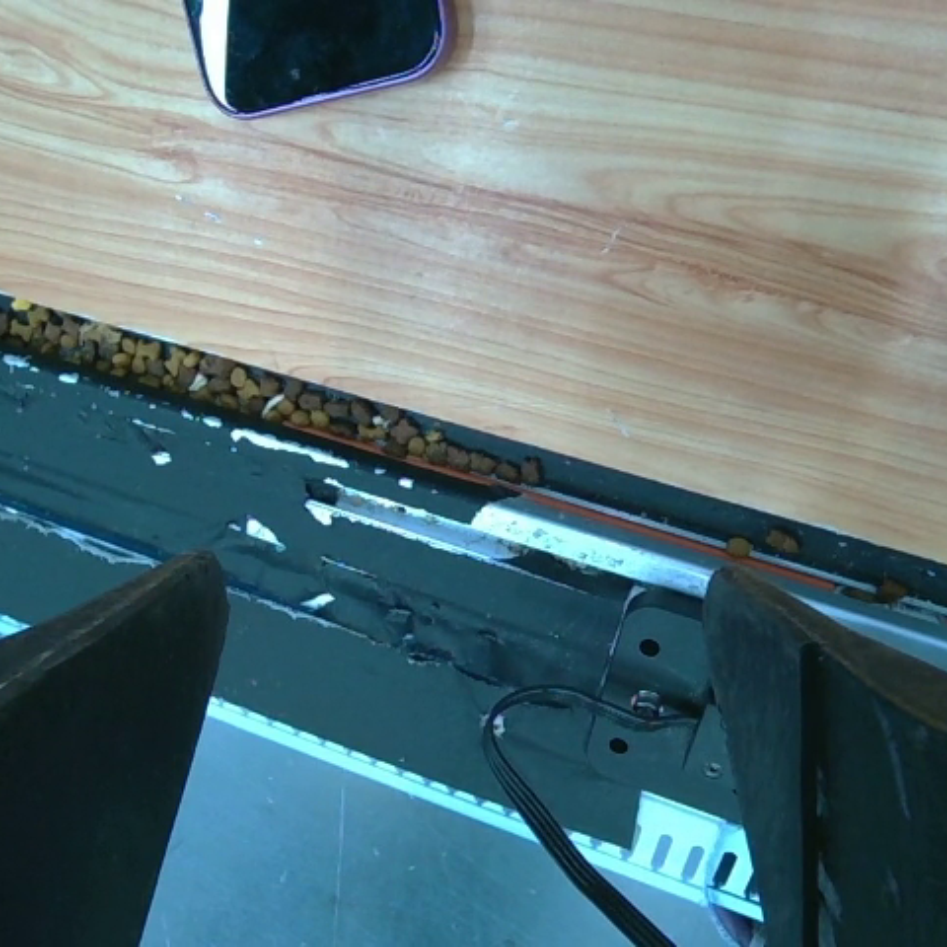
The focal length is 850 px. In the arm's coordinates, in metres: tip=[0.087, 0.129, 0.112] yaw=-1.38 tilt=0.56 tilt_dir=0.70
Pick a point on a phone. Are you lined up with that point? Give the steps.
Phone: pixel (291, 54)
Going straight down, the gripper lands at: (580, 399)
Error right in the image ≈ -0.075 m
Error up in the image ≈ 0.090 m
Image right, in the arm's axes = (cos(yaw), sin(yaw)) = (cos(-1.38), sin(-1.38)) = (0.190, -0.982)
Image up, in the arm's axes = (-sin(yaw), cos(yaw)) = (0.982, 0.190)
Move = error right * image right + error up * image up = -0.075 * (0.190, -0.982) + 0.090 * (0.982, 0.190) = (0.074, 0.091) m
Goal = tip + move = (0.087, 0.129) + (0.074, 0.091) = (0.161, 0.220) m
Distance to move = sqrt(0.074^2 + 0.091^2) = 0.117 m
Lined up (within 0.02 m)? 0.117 >= 0.02, so no
